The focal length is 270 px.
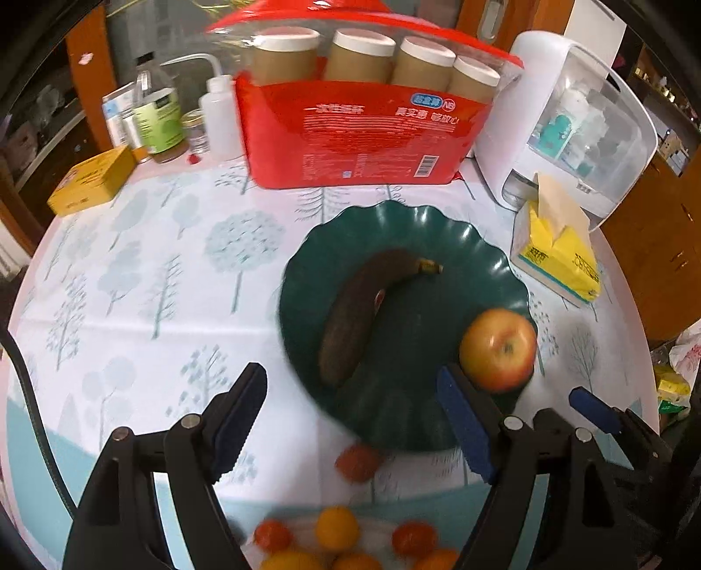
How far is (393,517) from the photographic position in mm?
159

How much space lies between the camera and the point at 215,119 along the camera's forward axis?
27.2 cm

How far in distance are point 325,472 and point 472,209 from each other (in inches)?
13.95

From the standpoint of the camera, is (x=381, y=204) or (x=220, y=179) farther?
(x=220, y=179)

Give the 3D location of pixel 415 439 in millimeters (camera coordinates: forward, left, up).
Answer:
(174, -49, -104)

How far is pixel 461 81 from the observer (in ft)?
0.65

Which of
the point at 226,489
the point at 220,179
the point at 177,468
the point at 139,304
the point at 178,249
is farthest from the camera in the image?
the point at 220,179

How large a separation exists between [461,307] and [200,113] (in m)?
0.44

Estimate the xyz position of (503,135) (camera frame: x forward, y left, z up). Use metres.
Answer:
(0.272, -0.210, 0.219)

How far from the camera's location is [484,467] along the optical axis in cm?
6.0

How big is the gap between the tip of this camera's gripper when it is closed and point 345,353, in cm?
5.8

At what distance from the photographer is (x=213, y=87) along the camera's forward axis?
0.786 ft

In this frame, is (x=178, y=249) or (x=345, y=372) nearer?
(x=345, y=372)

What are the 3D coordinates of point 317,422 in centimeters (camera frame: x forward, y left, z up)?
(19.2, 2.4, -9.7)

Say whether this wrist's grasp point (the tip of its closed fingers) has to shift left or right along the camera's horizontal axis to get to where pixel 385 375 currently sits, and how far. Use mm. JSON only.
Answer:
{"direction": "right", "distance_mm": 30}

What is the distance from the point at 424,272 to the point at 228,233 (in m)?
0.21

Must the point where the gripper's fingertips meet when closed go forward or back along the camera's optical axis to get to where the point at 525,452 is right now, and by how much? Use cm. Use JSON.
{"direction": "back", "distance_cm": 7.6}

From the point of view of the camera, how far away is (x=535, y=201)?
287 millimetres

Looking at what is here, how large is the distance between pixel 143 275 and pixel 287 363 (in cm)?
19.2

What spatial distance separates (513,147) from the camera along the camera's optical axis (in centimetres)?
25.7

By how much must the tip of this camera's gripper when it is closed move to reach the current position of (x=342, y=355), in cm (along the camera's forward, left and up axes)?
(5.7, 0.4, -0.6)

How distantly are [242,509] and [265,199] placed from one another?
31.8 centimetres

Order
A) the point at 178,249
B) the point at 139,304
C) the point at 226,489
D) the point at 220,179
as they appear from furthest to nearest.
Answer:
1. the point at 220,179
2. the point at 178,249
3. the point at 139,304
4. the point at 226,489

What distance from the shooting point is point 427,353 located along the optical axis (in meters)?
0.22

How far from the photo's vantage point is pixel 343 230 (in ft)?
0.85

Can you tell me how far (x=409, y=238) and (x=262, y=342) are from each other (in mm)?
179

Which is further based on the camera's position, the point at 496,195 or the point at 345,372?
the point at 496,195
